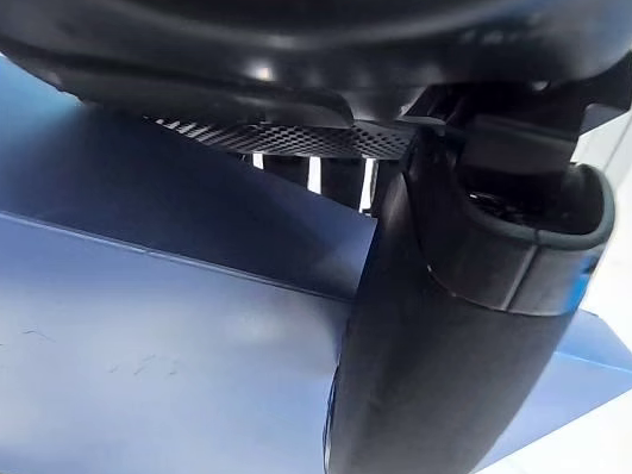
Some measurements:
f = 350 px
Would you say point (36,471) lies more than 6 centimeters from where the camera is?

Yes

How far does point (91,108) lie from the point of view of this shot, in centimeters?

9.0 centimeters or so.

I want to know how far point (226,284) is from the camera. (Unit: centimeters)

Roughly 7.3 centimeters from the viewpoint.

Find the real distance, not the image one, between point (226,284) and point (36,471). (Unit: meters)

It's about 0.116 meters.

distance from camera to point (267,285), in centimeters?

Roughly 7.3 centimeters from the viewpoint.

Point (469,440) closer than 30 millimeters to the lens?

No

